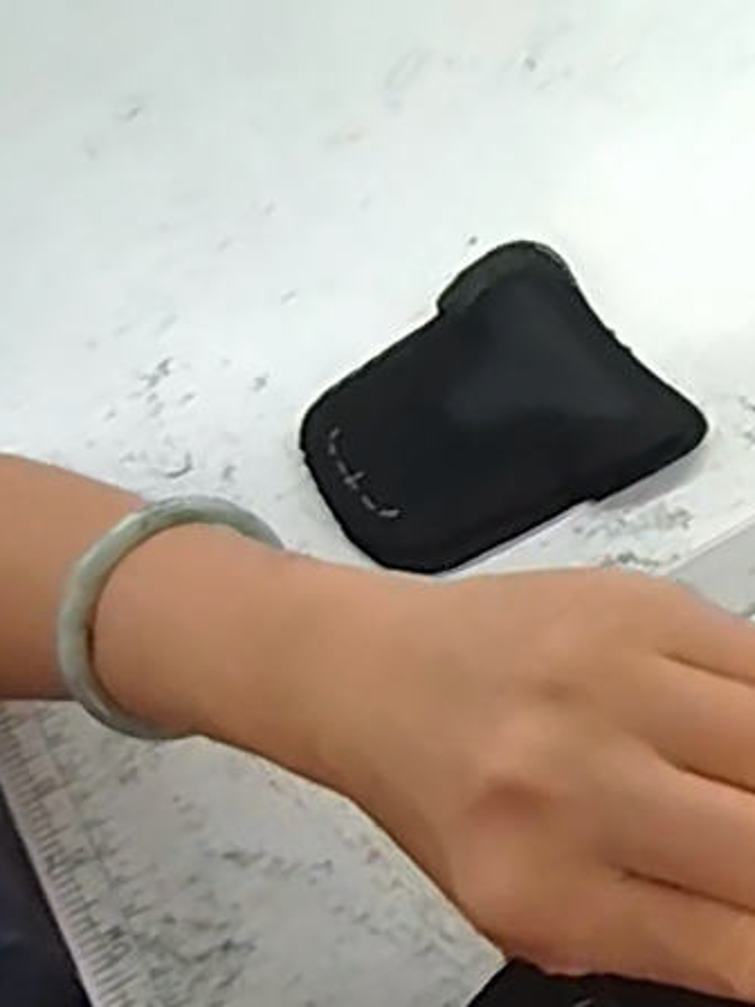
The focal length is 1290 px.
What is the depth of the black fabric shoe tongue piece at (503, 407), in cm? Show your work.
Edge pixels: (361, 552), (612, 330)
True size ≈ 12.3 cm
Size in the image = √((612 - 361)² + (552 - 330)²) = 335 px
Distance = focal length × true size / size in the image = 1290 × 12.3 / 335 = 47.4 cm
